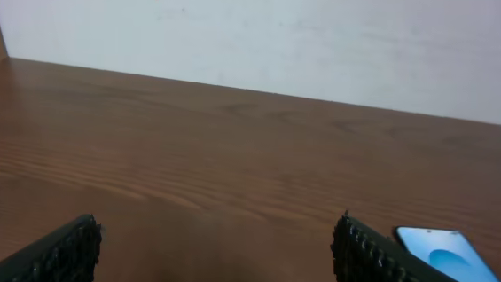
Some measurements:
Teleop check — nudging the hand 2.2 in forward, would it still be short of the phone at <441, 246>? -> yep
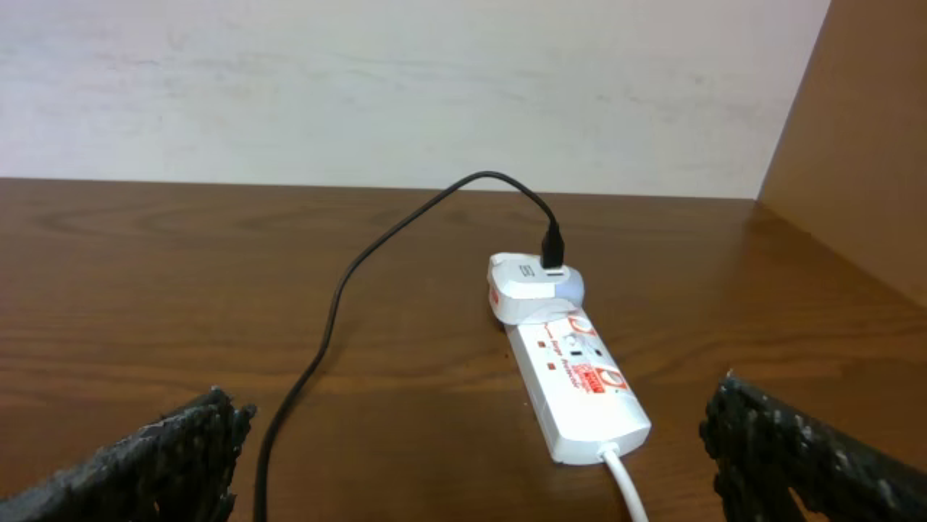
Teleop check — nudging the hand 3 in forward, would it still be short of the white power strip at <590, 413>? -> yep
